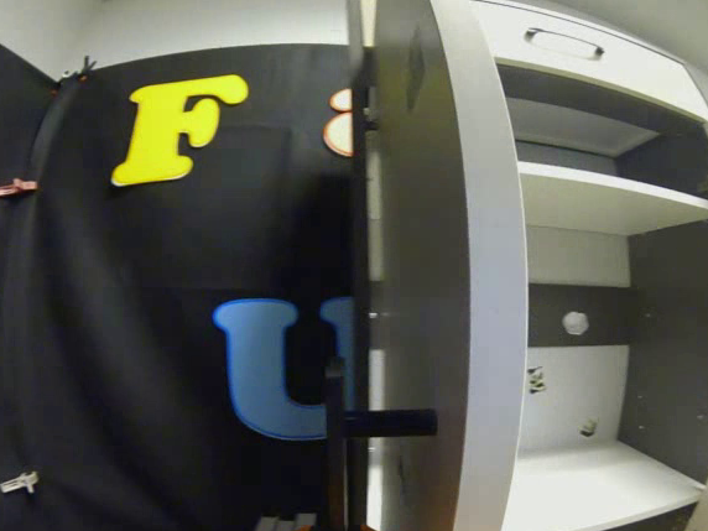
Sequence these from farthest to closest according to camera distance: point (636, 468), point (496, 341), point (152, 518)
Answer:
point (152, 518), point (636, 468), point (496, 341)

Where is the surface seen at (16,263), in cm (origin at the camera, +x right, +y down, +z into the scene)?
(-68.2, -5.3, 59.8)

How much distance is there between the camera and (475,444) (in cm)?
8.8

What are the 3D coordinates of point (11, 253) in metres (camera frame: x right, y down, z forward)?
(-0.694, -0.078, 0.593)

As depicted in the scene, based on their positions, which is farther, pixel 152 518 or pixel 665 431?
pixel 152 518

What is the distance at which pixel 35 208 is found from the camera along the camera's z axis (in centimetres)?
64.2

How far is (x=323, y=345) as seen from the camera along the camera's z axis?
670mm

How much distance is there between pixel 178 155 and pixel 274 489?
0.77 m

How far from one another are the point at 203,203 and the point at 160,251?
0.427ft

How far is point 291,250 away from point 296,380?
0.26 metres

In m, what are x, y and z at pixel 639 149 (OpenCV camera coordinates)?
(0.499, -0.268, 0.546)

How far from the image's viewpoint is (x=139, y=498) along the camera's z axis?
57.5 cm

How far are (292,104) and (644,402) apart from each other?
93.6 centimetres

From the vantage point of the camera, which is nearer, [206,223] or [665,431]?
[665,431]

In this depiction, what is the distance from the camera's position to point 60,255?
0.64m

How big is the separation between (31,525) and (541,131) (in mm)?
1302

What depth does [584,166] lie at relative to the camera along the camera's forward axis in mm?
628

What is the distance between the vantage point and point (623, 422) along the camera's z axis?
0.56m

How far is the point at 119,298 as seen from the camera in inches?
25.78

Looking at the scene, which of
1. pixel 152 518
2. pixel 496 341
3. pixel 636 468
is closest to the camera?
pixel 496 341

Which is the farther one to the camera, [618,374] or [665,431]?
[618,374]

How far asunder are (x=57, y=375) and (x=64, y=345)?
72mm

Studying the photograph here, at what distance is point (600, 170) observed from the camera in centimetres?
62.9
